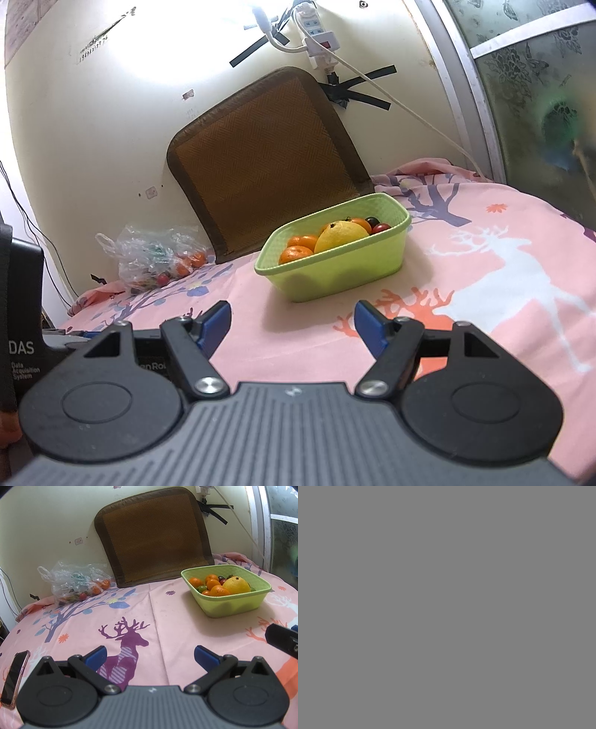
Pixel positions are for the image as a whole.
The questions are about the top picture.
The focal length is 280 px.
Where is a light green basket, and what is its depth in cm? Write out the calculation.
Location: (345, 272)
Edges: (259, 274), (410, 224)
Size in pixels = √((410 - 259)² + (274 - 224)²) = 159 px
Physical size ≈ 15.5 cm
Depth = focal length × physical size / size in pixels = 280 × 15.5 / 159 = 27.3 cm
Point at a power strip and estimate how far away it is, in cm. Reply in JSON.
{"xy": [316, 32], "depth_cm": 45.2}
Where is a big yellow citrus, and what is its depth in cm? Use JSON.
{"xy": [341, 233], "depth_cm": 28.0}
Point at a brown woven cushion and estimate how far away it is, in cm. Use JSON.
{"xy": [260, 157], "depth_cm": 57.2}
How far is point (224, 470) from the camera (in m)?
0.033
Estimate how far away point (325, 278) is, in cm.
27.5
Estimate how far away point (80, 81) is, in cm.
54.4
